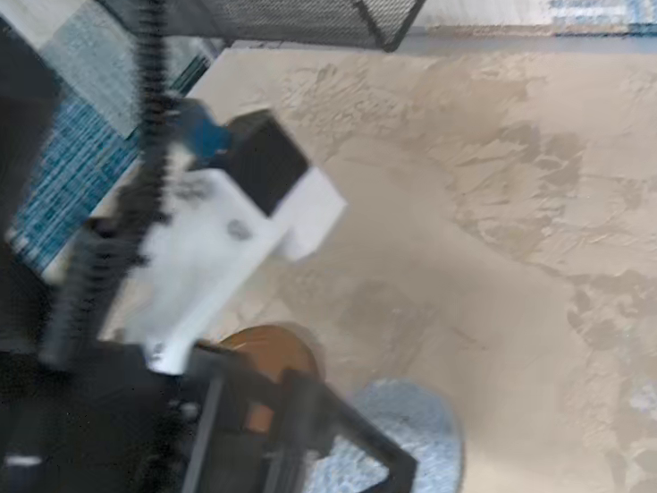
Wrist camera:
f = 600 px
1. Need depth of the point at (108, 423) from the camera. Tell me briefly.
Roughly 0.195 meters from the viewpoint.
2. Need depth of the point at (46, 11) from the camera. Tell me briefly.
Roughly 0.707 meters from the viewpoint.
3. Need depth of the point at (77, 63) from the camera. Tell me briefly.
Roughly 0.729 meters from the viewpoint.
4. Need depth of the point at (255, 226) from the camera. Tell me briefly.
Roughly 0.222 meters from the viewpoint.
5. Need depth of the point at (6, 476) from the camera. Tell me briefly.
Roughly 0.181 meters from the viewpoint.
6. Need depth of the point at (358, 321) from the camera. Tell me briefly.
Roughly 0.404 meters from the viewpoint.
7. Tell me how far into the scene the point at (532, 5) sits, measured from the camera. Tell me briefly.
Estimated at 0.495 meters.
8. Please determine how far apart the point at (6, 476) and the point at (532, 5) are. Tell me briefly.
My estimate is 0.471 meters.
